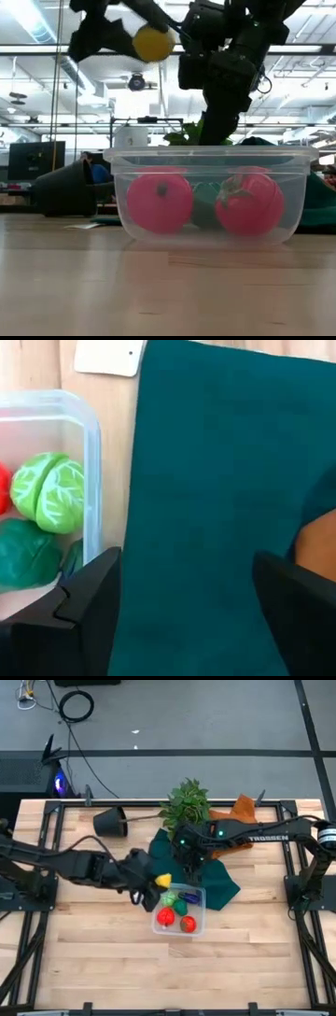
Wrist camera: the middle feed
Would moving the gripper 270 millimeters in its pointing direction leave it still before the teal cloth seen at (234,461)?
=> No
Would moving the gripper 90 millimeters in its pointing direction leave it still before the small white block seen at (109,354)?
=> Yes
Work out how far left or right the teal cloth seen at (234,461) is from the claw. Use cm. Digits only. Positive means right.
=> 4.3
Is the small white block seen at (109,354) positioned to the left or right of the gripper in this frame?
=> left
